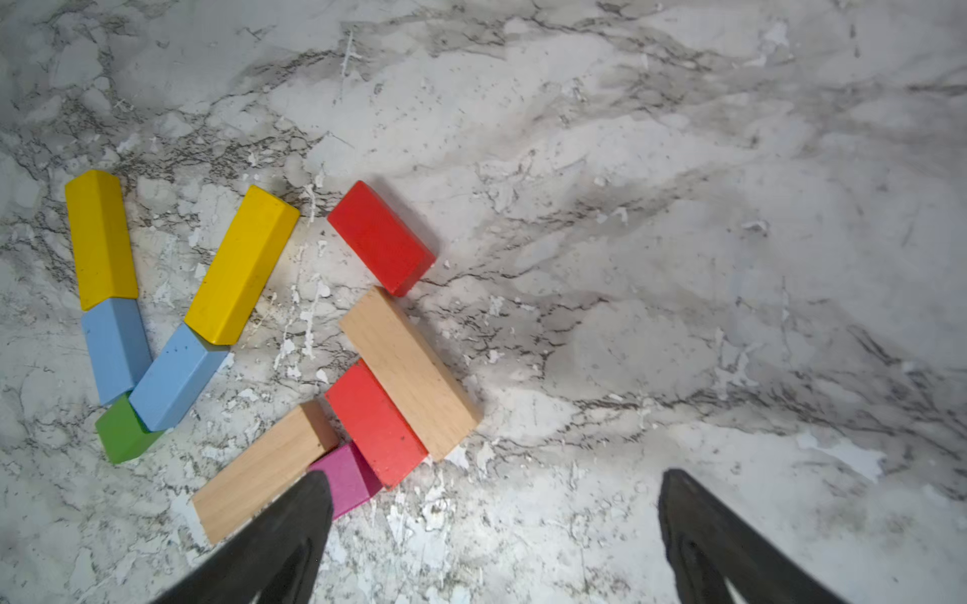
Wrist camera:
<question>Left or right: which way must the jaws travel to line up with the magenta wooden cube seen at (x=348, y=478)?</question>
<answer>Looks like left.</answer>
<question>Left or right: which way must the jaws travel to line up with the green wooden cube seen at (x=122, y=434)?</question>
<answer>Looks like left.</answer>
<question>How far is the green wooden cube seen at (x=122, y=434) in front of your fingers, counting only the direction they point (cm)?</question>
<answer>The green wooden cube seen at (x=122, y=434) is 9.1cm ahead.</answer>
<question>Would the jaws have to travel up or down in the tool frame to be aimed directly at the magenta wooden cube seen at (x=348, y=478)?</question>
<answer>For pointing at the magenta wooden cube seen at (x=348, y=478), the required vertical shift in the gripper frame is down.</answer>
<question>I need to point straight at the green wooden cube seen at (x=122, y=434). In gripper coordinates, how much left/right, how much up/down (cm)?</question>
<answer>To center the green wooden cube seen at (x=122, y=434) on the tool axis, the gripper moves 22.9cm left and 7.8cm down.</answer>
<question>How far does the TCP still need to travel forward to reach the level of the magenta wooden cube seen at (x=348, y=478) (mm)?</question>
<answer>About 58mm.</answer>
